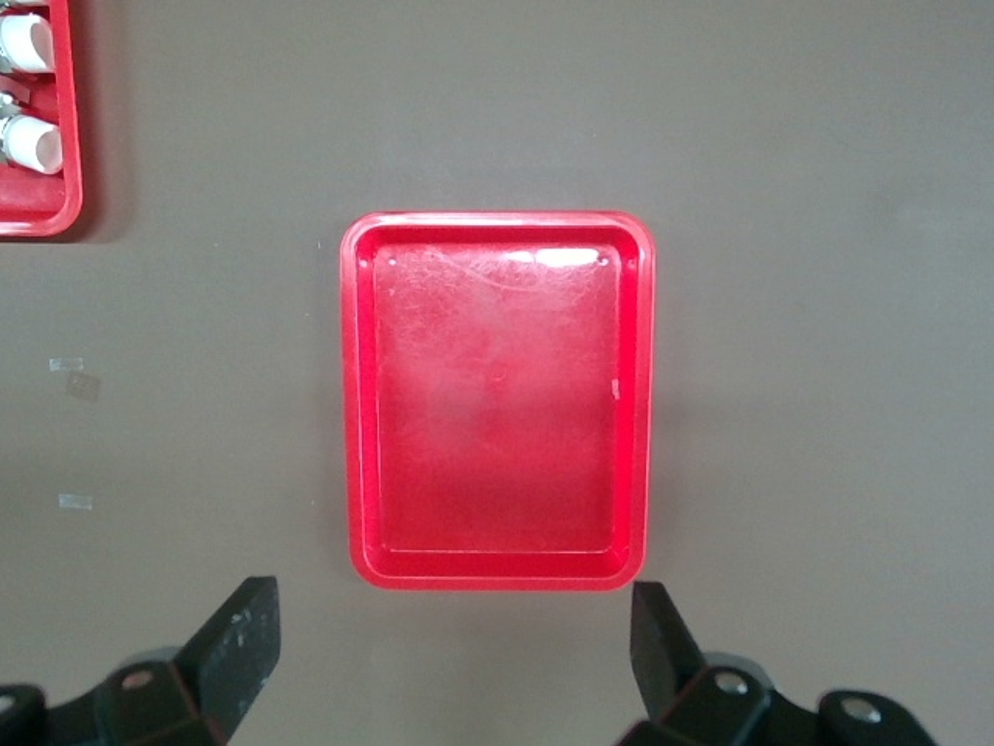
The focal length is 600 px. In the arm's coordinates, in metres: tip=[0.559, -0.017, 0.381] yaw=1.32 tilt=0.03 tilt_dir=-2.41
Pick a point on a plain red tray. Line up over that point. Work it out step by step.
Plain red tray: pixel (499, 327)
Going straight down, the gripper lands at: (495, 398)
Offset right in the image ≈ 0.005 m
Offset up in the image ≈ 0.065 m
Image right, in the arm's axes = (cos(yaw), sin(yaw)) = (cos(1.32), sin(1.32)) = (0.248, 0.969)
Image up, in the arm's axes = (-sin(yaw), cos(yaw)) = (-0.969, 0.248)
Move = offset right · image right + offset up · image up = 0.005 · (0.248, 0.969) + 0.065 · (-0.969, 0.248) = (-0.062, 0.021) m
Target = tip + move = (0.559, -0.017) + (-0.062, 0.021) = (0.497, 0.004) m
Distance to move = √((-0.062)² + 0.021²) = 0.065 m
Lined up before the move (within 0.02 m)? 0.065 ≥ 0.02, so no
